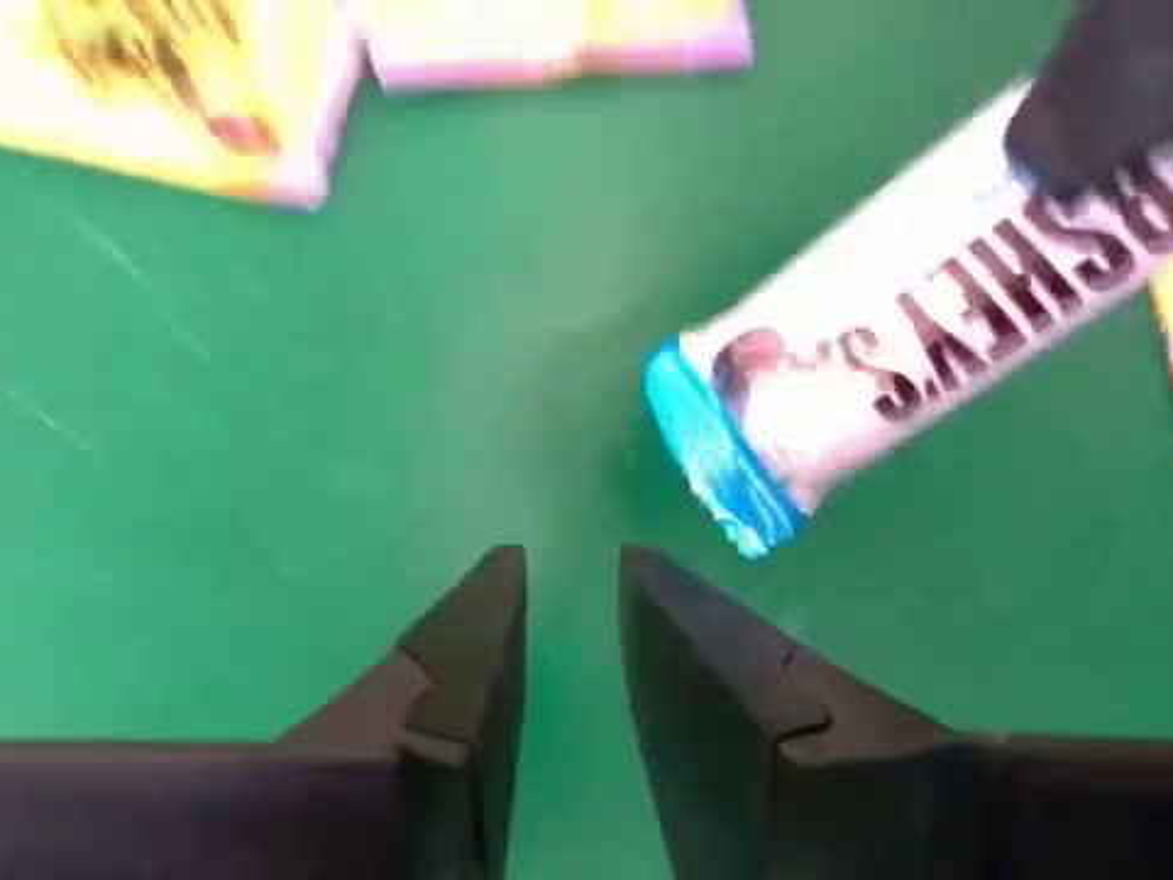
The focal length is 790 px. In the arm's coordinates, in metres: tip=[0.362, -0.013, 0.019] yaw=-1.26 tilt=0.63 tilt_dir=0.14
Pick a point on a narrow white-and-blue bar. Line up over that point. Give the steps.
Narrow white-and-blue bar: at (946, 309)
Going straight down, the gripper lands at: (545, 604)
Offset right in the image ≈ 0.044 m
Offset up in the image ≈ 0.033 m
Image right, in the arm's axes = (cos(yaw), sin(yaw)) = (cos(-1.26), sin(-1.26)) = (0.306, -0.952)
Image up, in the arm's axes = (-sin(yaw), cos(yaw)) = (0.952, 0.306)
Move = offset right * image right + offset up * image up = 0.044 * (0.306, -0.952) + 0.033 * (0.952, 0.306) = (0.045, -0.032) m
Goal = tip + move = (0.362, -0.013) + (0.045, -0.032) = (0.407, -0.045) m
Length of the move = sqrt(0.045^2 + (-0.032)^2) = 0.055 m
Lined up before moving (within 0.02 m)? 0.055 >= 0.02, so no
